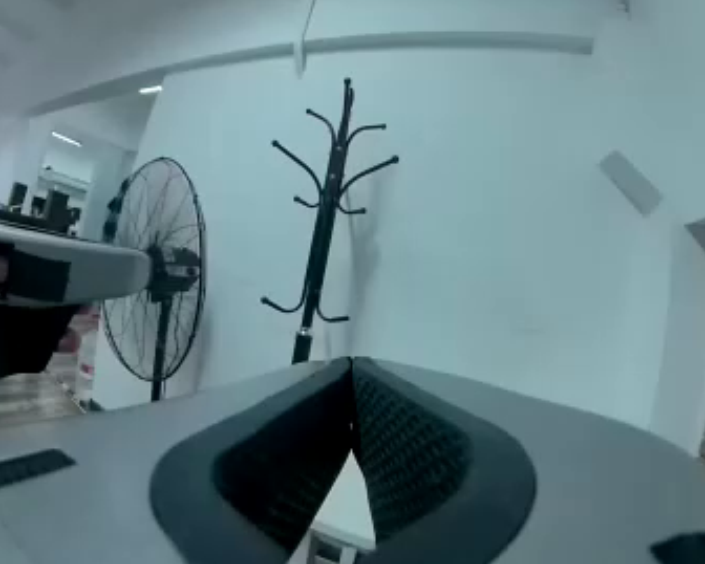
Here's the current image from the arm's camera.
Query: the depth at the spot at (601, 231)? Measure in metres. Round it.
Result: The camera is 0.88 metres from the spot at (601, 231).
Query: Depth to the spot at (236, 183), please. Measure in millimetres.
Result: 1323 millimetres.
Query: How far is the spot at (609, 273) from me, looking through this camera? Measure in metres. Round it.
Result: I'd estimate 0.87 metres.
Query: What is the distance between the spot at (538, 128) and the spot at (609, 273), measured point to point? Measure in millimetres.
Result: 553 millimetres
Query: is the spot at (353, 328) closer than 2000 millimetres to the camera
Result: Yes.
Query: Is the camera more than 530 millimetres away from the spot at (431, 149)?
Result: Yes.
